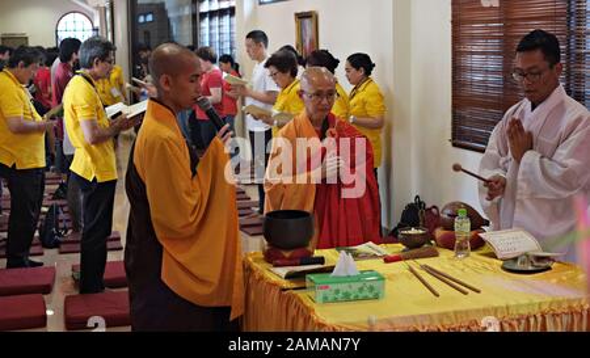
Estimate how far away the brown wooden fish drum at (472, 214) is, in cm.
308.4
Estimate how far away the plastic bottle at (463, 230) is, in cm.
291.2
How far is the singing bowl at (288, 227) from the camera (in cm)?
283.2
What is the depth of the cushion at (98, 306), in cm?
470.7
